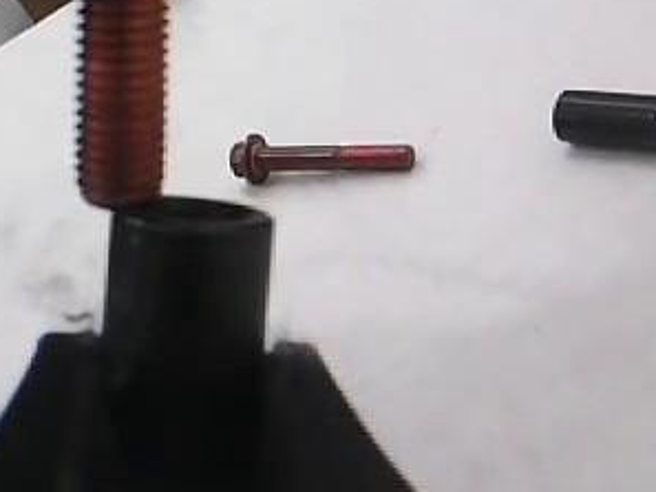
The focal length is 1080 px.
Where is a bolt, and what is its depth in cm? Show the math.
Position in the image: (255, 157)
Edges: (230, 159), (416, 159)
Apparent size = 416 - 230 = 186 px
Real size ~ 7.1 cm
Depth = focal length * real size / apparent size = 1080 * 7.1 / 186 = 41.2 cm
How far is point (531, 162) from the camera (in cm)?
35.2
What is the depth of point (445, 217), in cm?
35.2
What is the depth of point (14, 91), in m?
0.591
